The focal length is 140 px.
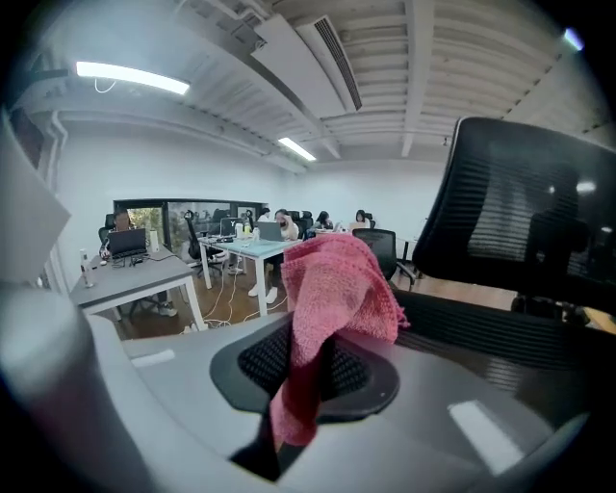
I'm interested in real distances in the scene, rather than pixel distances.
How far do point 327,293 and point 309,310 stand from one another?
0.014 m

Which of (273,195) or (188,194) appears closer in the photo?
(188,194)

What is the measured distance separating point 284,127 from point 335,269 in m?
3.409

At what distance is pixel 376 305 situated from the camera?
8.3 cm

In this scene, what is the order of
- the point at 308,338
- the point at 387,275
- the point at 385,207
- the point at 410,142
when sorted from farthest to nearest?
the point at 385,207
the point at 410,142
the point at 387,275
the point at 308,338

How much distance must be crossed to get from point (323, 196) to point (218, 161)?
2719 millimetres

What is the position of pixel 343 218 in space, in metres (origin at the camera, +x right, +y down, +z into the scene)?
(0.852, -0.643, 3.649)

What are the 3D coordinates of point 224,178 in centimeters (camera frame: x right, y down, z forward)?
(-189.2, -143.4, 281.0)

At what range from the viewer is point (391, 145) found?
283.6 cm

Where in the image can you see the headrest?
(530,208)

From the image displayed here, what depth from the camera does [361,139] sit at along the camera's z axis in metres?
2.806

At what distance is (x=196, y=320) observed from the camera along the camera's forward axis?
77.5 cm

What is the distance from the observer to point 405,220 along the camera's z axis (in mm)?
2937

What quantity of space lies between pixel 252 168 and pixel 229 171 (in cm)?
65.7

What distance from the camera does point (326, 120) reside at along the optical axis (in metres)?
2.292

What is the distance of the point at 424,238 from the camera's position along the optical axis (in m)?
0.090

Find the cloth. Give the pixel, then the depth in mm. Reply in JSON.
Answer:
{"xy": [331, 284], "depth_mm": 77}

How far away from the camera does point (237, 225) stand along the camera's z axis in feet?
5.547

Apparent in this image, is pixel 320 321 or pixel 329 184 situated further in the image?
pixel 329 184
